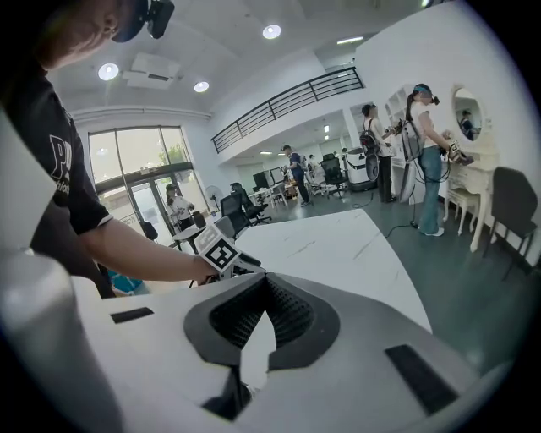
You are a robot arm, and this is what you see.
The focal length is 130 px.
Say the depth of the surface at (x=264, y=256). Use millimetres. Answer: Depth: 509 mm.
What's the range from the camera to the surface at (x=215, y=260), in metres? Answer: 0.250 m from the camera.
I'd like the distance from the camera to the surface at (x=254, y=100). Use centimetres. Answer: Its depth is about 389.8 cm.
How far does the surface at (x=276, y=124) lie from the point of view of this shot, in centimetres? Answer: The camera is 393.3 cm from the surface at (x=276, y=124).
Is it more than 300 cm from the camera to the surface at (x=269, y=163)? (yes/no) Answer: Yes.
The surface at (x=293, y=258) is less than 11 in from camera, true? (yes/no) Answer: No.
